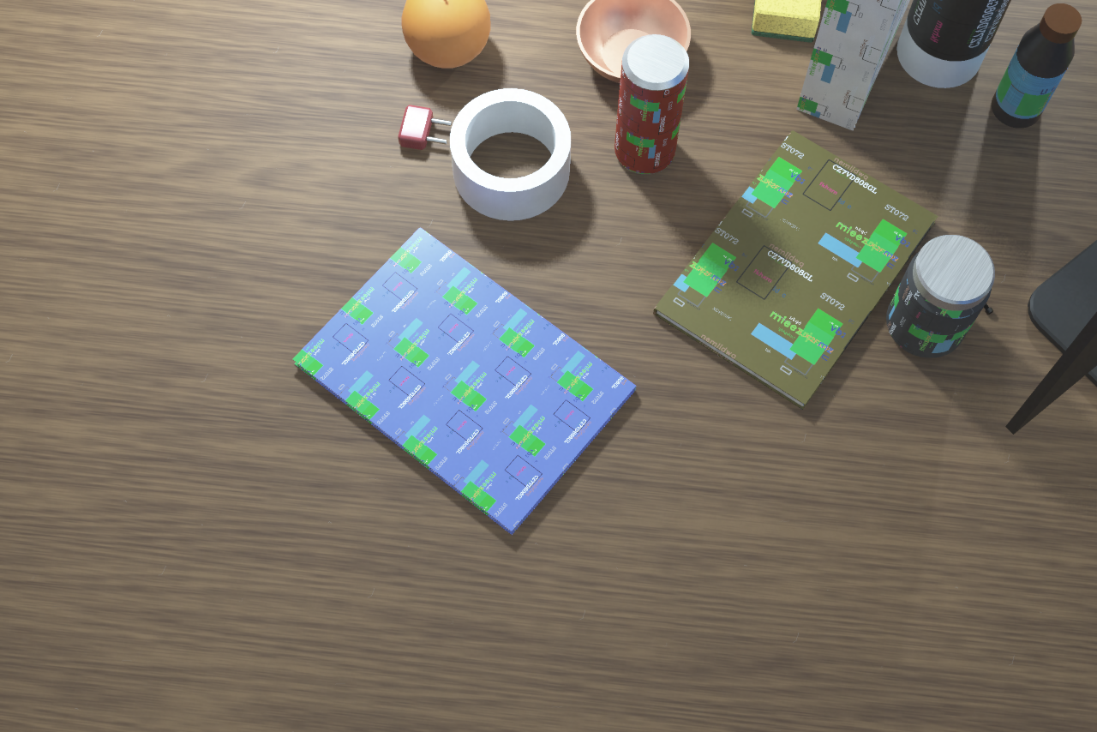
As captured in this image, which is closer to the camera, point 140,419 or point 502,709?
point 502,709

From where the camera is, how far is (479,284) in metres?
1.21

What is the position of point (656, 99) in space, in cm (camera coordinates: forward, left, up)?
(115.9, -8.5, 21.0)

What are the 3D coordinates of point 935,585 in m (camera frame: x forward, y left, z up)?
(1.121, -0.296, -0.167)

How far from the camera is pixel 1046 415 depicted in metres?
1.18

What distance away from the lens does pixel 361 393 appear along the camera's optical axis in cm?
117.2

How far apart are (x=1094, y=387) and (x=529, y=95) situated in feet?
1.72

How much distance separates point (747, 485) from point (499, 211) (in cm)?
31.0

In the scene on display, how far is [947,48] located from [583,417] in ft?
1.48

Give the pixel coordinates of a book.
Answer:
[465, 379]

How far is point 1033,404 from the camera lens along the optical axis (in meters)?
1.00

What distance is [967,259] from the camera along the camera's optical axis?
112.1 cm

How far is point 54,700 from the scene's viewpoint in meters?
1.08

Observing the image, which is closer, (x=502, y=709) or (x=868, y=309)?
(x=502, y=709)

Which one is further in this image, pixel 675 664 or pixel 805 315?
pixel 805 315

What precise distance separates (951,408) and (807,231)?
0.19 metres

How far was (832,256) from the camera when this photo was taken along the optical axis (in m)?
1.22

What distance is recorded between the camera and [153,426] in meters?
1.17
